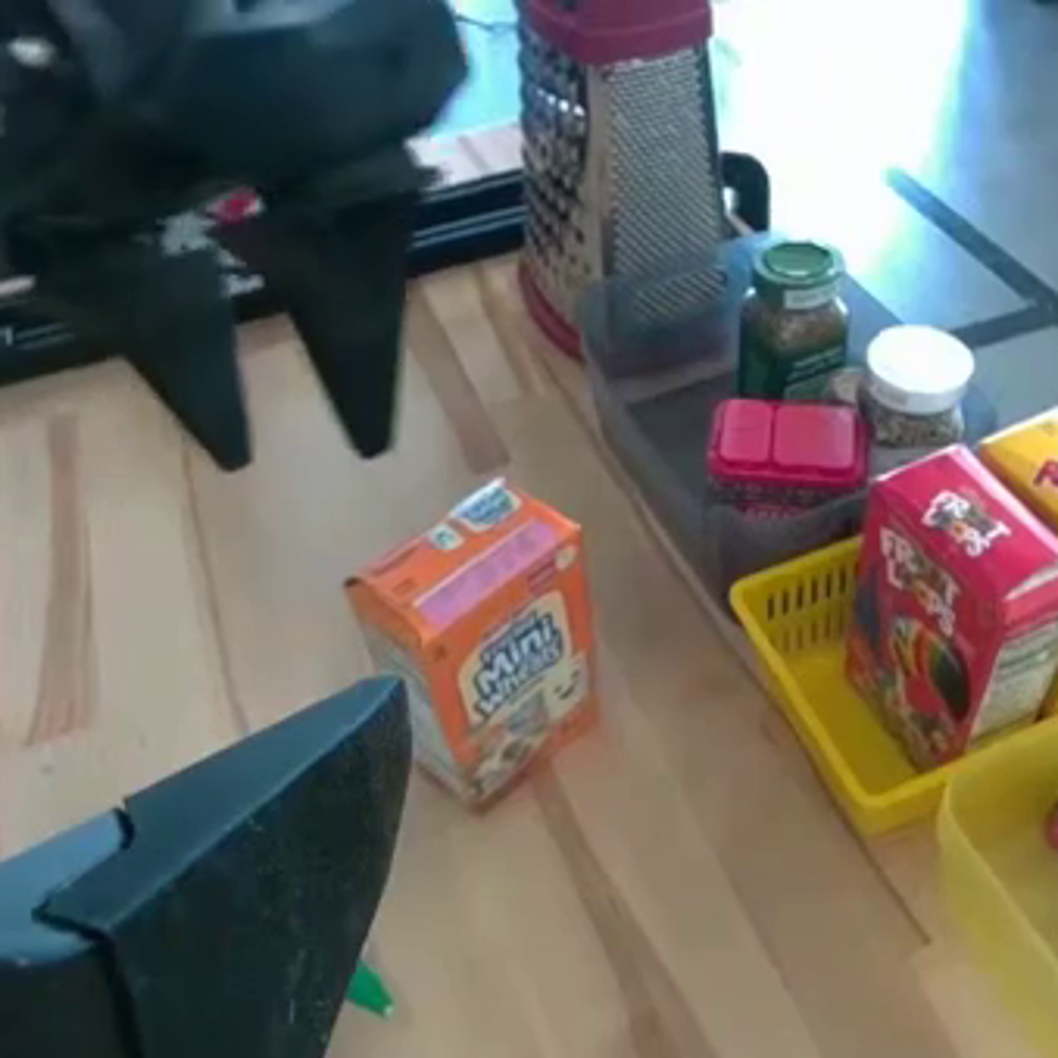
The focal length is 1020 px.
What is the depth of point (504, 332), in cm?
63.5
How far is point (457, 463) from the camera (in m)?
0.555
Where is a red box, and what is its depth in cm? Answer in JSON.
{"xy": [975, 582], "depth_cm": 33.2}
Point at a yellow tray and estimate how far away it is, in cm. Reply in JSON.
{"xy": [794, 597], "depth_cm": 43.1}
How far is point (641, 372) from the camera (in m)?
0.584
